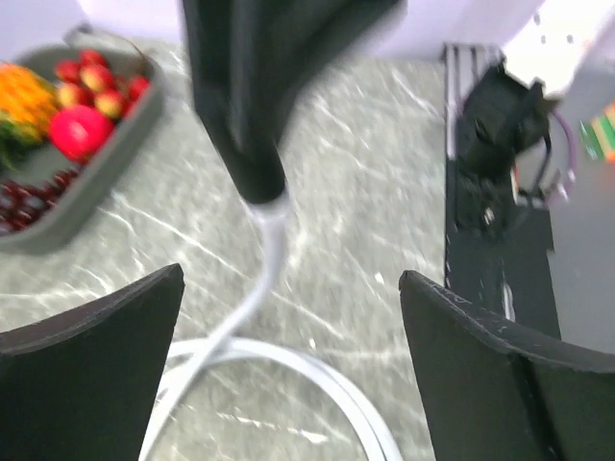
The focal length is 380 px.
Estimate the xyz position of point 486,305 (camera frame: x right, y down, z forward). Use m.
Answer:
(0.196, 0.079, 0.406)

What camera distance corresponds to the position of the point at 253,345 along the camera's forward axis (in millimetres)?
381

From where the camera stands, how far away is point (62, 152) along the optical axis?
496mm

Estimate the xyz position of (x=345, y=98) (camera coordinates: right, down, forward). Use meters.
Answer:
(0.063, -0.216, 0.602)

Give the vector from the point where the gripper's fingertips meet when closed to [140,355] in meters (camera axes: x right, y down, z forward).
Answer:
(-0.044, 0.019, -0.037)

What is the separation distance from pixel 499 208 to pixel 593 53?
39.7 centimetres

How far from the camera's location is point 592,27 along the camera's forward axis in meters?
0.328

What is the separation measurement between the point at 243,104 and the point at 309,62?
0.030 m

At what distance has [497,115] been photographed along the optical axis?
39.1cm

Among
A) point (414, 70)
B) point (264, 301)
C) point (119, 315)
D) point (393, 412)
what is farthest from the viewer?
point (414, 70)

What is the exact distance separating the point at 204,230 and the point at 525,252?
0.388 m

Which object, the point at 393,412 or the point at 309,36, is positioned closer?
the point at 309,36

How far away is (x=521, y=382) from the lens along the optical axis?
65 millimetres

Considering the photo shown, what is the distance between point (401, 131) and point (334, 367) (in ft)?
1.170

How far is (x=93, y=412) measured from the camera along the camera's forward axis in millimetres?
89

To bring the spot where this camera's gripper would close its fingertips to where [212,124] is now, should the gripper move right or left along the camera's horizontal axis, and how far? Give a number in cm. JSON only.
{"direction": "left", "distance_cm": 2.9}

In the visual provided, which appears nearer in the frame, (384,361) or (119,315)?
(119,315)

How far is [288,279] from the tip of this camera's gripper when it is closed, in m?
0.288

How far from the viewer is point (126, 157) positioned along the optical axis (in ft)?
1.722

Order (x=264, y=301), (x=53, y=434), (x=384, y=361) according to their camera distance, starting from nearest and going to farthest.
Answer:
(x=53, y=434), (x=384, y=361), (x=264, y=301)

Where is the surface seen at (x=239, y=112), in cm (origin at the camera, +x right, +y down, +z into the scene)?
(-2.3, -4.2, 13.1)

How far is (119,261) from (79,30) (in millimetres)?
593

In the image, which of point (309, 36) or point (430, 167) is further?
point (430, 167)

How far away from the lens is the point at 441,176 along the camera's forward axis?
1.670 ft

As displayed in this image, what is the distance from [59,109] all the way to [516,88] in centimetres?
59.6

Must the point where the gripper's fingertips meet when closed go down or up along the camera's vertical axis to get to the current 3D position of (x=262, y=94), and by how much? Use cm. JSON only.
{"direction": "up", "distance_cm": 6.5}

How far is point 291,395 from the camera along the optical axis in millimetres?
368
